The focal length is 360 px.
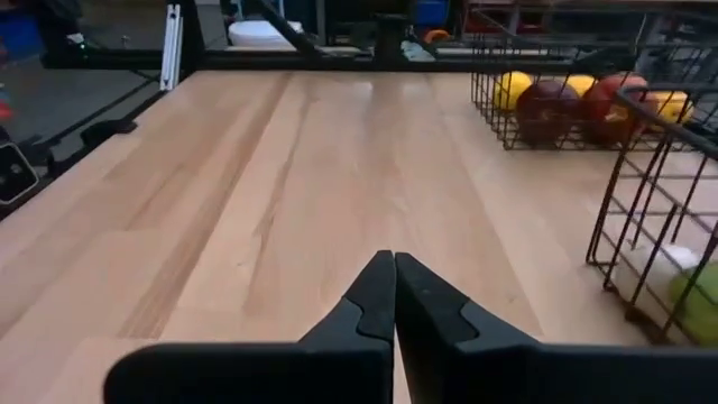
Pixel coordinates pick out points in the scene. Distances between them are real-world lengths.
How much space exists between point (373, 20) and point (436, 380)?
692mm

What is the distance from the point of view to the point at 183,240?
0.29 m

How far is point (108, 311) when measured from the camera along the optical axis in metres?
0.23

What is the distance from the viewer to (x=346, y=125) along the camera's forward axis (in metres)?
0.48

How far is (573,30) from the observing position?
3.06 meters

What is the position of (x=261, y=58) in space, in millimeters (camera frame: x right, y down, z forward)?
(-188, -270, 675)

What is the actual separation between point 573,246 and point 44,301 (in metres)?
0.39

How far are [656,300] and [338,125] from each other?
1.217ft

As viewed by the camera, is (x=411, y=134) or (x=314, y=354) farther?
(x=411, y=134)

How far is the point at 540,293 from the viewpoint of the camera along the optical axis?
0.25 metres

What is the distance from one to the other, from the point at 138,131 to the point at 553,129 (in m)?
0.50

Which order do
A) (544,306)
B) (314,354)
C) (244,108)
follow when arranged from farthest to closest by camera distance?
(244,108) > (544,306) > (314,354)

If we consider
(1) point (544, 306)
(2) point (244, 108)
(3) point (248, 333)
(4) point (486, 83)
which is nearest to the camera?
(3) point (248, 333)

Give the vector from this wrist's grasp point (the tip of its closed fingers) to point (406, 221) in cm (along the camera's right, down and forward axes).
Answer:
(2.8, -0.3, 20.7)

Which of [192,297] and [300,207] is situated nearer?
[192,297]

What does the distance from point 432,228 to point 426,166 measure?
4.12 inches

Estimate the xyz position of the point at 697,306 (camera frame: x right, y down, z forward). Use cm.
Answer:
(17.7, 5.5, 19.0)

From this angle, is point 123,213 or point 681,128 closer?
point 681,128

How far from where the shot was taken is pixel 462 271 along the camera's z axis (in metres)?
0.27

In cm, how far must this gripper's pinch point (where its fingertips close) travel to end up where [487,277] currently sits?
17.9

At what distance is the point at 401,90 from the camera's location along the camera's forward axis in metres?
0.59

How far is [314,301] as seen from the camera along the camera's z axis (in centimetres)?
24.5

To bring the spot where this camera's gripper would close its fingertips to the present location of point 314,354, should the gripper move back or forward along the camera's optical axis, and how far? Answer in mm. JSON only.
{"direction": "back", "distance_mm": 75}

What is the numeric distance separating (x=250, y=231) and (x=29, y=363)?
153 millimetres

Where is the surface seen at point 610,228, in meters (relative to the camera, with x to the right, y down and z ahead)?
(0.216, 0.022, 0.313)

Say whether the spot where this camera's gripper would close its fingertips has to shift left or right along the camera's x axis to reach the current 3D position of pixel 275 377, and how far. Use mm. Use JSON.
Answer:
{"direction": "left", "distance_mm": 19}

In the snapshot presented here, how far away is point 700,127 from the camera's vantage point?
442mm
